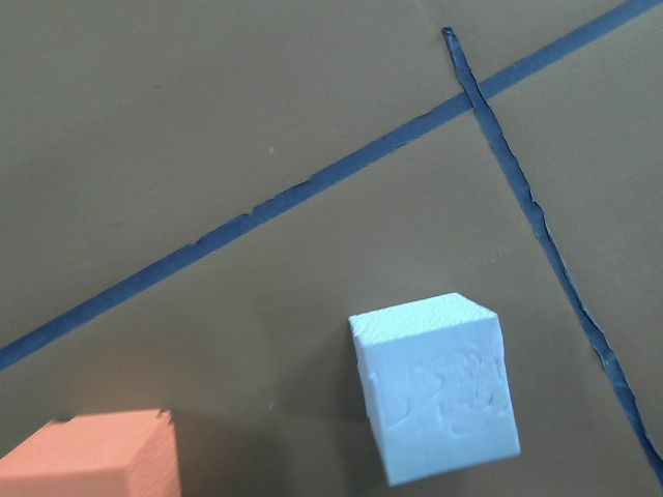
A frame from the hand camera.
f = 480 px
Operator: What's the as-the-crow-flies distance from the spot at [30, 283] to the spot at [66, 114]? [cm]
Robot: around 8.8 cm
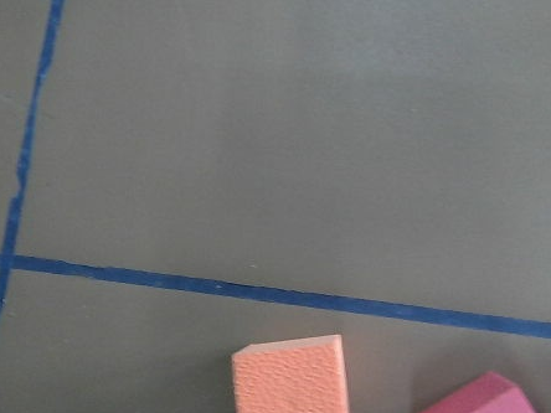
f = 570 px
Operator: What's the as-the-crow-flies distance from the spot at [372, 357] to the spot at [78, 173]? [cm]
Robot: around 24.1 cm
